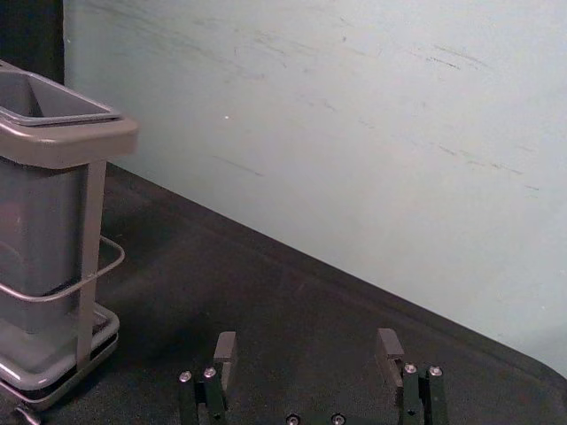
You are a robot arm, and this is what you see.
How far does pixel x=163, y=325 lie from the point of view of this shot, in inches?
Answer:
11.0 inches
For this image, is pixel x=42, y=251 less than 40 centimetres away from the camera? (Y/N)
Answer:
Y
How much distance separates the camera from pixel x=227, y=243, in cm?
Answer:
39.8 centimetres
